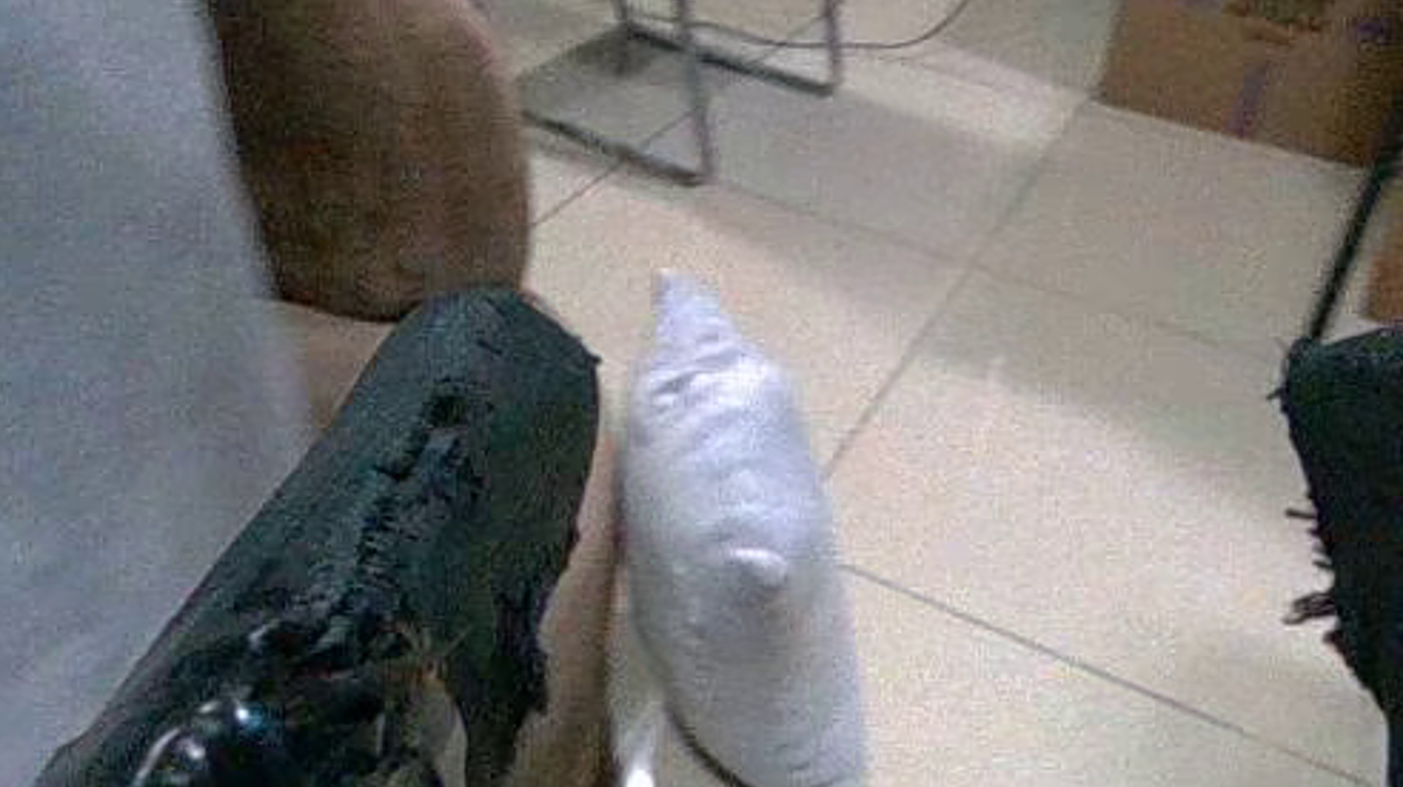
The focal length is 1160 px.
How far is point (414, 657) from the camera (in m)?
0.06
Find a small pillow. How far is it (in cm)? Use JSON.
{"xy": [725, 508], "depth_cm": 69.1}
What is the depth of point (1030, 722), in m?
1.00
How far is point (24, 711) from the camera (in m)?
0.24
